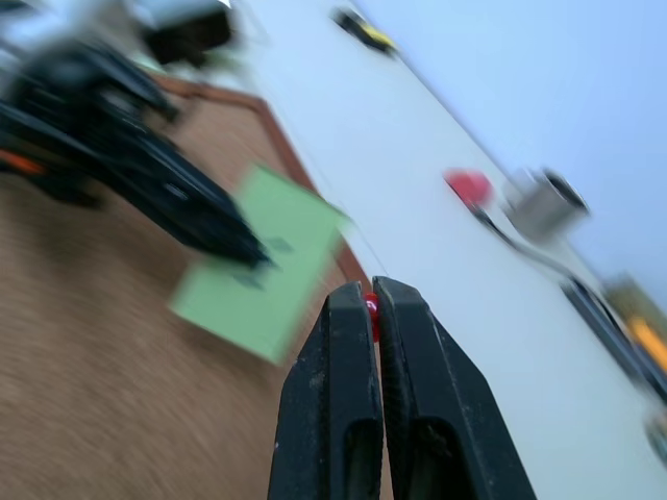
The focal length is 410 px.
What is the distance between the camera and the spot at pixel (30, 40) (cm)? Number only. 14.3
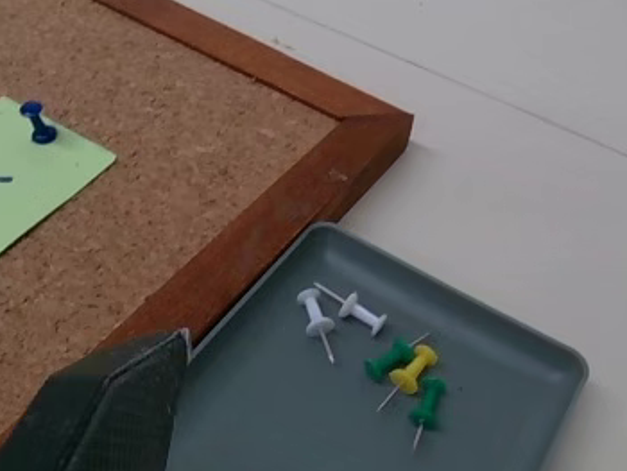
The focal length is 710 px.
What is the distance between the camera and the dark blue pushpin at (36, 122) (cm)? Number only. 22.3
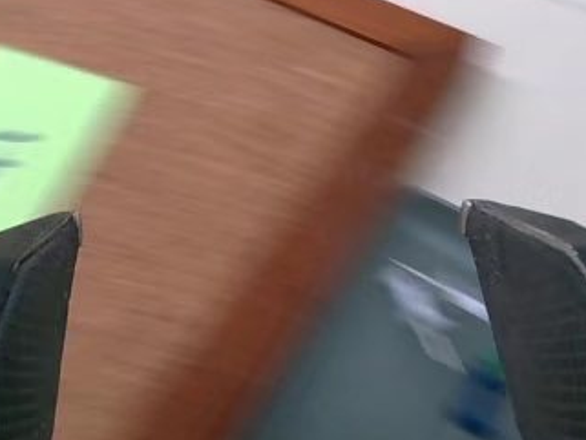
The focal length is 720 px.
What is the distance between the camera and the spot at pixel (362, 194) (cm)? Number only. 18.0
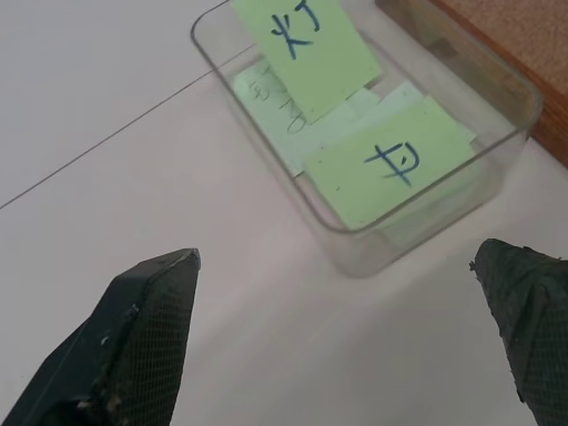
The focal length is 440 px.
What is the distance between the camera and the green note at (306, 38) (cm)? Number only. 24.8
